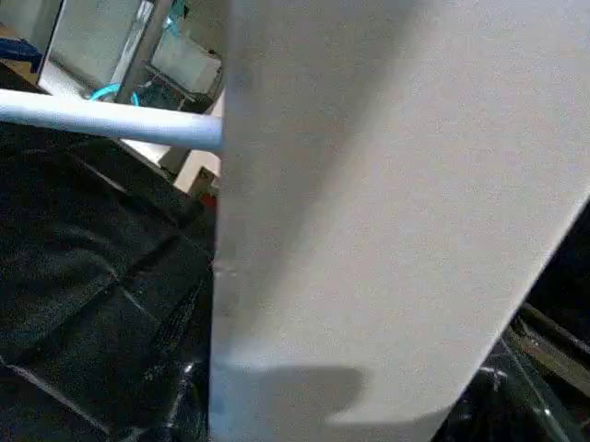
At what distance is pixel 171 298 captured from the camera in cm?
37.7

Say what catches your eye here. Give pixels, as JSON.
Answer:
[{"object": "tabletop", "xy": [397, 211]}]

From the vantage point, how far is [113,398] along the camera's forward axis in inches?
10.47

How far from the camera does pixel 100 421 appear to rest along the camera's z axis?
250 mm

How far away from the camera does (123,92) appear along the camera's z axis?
5.395 ft

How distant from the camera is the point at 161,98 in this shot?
212.1 centimetres
